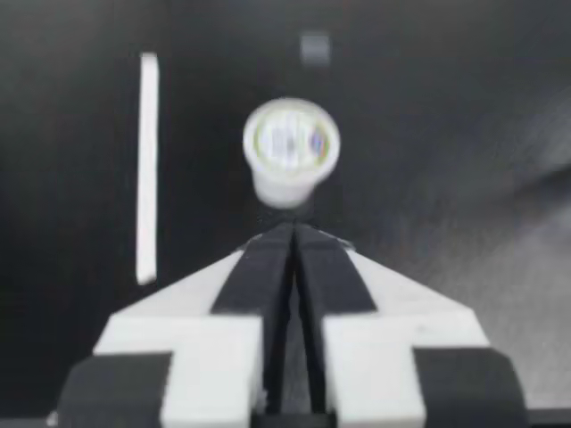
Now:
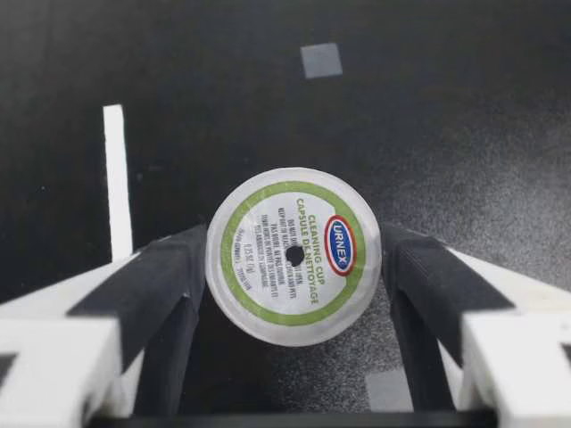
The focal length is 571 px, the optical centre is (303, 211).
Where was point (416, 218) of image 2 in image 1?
[378, 163]
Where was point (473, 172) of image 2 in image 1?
[423, 135]
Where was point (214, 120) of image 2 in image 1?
[231, 76]
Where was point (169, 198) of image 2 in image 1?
[191, 127]
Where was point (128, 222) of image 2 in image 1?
[158, 140]
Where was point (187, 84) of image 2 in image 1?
[213, 48]
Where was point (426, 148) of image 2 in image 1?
[390, 115]
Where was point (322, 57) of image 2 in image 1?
[318, 42]
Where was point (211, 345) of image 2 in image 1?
[214, 235]
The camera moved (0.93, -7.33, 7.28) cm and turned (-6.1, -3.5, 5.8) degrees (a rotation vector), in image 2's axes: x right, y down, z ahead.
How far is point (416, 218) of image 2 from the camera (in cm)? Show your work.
In image 1: (378, 163)
Lens distortion: small
Without the rotation = (378, 163) rotated by (6.1, 3.5, -5.8) degrees = (407, 91)
Disparity in y = 91 − 218 = -127 px
Pixels from centre = 91 − 211 = -120 px
Depth = (focal length × move down − pixels from centre × move ahead) ÷ disparity = (571 × (-7.33) − (-120) × 7.28) ÷ (-127) = (-4185.43 − (-873.6)) ÷ (-127) = -3311.83 ÷ (-127) = 26.1 cm
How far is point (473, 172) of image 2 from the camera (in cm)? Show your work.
In image 1: (423, 135)
Lens distortion: small
Without the rotation = (423, 135) rotated by (6.1, 3.5, -5.8) degrees = (451, 56)
Disparity in y = 56 − 172 = -116 px
Pixels from centre = 56 − 211 = -155 px
Depth = (focal length × move down − pixels from centre × move ahead) ÷ disparity = (571 × (-7.33) − (-155) × 7.28) ÷ (-116) = (-4185.43 − (-1128.4)) ÷ (-116) = -3057.03 ÷ (-116) = 26.4 cm
